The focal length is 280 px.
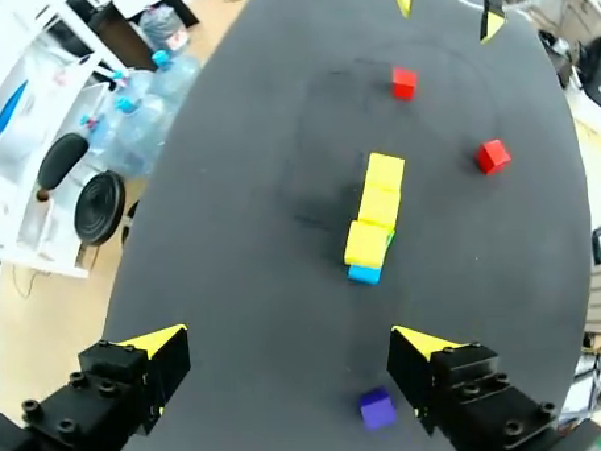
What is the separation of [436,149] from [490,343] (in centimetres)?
24.5

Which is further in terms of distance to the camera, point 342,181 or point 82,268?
point 82,268

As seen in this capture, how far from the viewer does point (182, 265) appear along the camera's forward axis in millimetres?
329

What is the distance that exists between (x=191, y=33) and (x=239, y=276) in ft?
7.20

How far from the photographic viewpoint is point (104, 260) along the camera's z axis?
4.105 ft

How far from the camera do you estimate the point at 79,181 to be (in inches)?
38.30

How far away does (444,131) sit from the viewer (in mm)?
318

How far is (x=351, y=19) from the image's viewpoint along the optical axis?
405 mm

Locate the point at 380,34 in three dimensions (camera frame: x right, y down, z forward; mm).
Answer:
(142, -328, 383)

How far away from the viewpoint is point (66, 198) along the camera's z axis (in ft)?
3.41

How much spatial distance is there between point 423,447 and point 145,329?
1.258 feet

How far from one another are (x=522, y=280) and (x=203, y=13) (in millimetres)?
2616

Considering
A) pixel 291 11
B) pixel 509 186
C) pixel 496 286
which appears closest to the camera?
pixel 496 286

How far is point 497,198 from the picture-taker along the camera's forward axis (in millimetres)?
283

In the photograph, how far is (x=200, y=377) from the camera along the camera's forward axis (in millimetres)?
285

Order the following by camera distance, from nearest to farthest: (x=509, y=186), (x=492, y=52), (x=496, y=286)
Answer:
(x=496, y=286) → (x=509, y=186) → (x=492, y=52)

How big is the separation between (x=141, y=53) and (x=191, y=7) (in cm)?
104.5

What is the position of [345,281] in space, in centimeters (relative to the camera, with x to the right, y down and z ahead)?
(4.9, 6.0, 29.3)

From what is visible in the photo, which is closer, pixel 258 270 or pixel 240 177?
pixel 258 270

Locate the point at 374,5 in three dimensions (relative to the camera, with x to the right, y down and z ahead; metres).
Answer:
(0.154, -0.435, 0.409)

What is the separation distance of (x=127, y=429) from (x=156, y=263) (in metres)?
0.33

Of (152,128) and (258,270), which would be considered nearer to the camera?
(258,270)

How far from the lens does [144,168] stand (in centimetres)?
112.1
